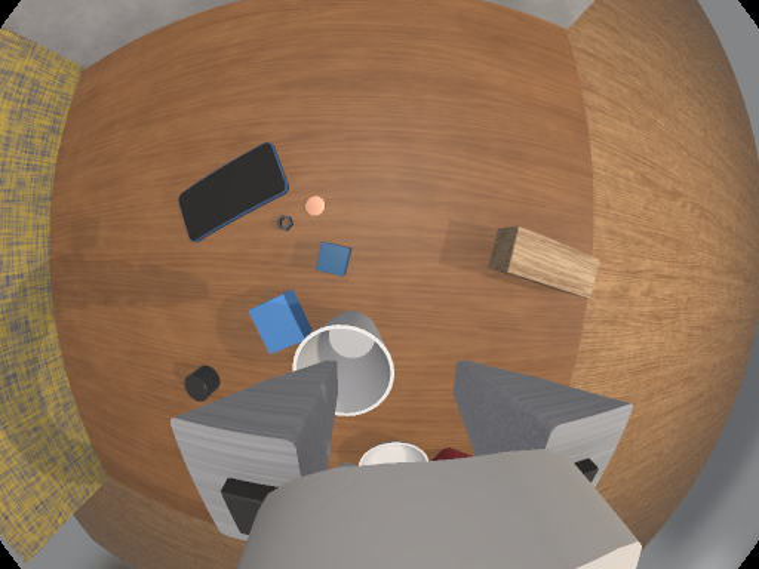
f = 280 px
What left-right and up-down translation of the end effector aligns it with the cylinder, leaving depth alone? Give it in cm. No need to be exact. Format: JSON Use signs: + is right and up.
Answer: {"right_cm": -22, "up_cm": -10}
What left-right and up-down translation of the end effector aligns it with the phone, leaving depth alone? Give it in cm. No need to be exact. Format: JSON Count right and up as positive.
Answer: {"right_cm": -17, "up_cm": 12}
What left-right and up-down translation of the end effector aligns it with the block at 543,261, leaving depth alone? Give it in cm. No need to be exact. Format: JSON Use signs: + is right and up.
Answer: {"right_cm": 16, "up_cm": 5}
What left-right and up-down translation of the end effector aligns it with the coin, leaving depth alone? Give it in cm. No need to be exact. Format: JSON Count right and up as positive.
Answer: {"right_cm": -7, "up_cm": 10}
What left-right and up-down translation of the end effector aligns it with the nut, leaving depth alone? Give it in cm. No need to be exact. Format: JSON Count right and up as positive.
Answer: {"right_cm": -10, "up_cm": 8}
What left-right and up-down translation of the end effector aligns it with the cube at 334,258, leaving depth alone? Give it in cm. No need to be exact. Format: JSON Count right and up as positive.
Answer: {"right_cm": -5, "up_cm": 5}
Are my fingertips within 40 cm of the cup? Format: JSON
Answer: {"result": true}
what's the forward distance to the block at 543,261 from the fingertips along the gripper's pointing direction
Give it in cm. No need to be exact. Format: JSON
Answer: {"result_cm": 13}
